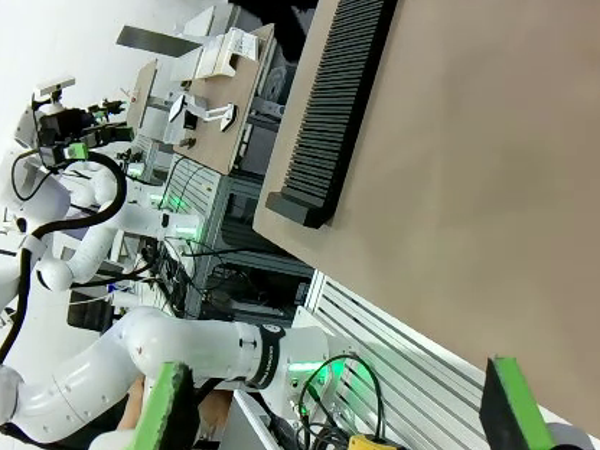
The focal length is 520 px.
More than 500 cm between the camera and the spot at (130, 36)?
no

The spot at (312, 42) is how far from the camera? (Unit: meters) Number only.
1.047

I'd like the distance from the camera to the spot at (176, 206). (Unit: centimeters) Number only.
247.9

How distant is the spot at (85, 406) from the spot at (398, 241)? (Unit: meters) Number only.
0.598

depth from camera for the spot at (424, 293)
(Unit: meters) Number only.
0.609

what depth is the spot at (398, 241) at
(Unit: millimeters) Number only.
677

